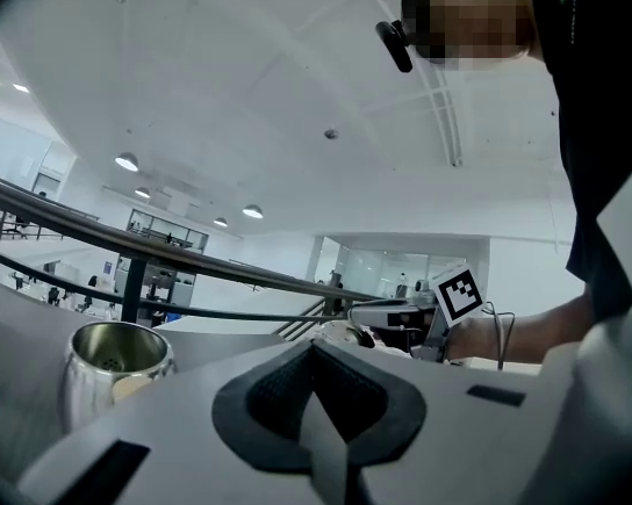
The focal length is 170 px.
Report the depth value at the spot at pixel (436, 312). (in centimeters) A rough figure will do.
It's roughly 21 cm from the lens.

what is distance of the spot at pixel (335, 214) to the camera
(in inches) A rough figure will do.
Roughly 148 in.

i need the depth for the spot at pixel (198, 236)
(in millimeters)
Roughly 5641 mm from the viewpoint.

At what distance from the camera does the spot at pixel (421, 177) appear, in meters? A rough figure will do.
Roughly 2.75 m.

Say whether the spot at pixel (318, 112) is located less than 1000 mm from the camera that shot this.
No

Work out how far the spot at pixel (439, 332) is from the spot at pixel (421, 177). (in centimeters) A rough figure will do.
Around 338 cm, point to point.

